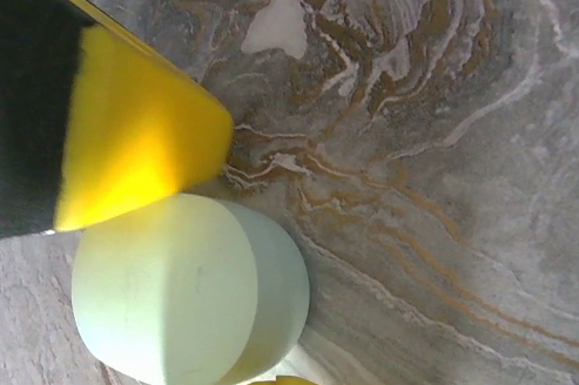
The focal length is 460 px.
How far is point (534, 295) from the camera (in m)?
0.08
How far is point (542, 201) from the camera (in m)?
0.08
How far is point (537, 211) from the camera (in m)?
0.08
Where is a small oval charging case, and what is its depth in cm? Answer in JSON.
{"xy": [188, 292], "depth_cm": 8.8}
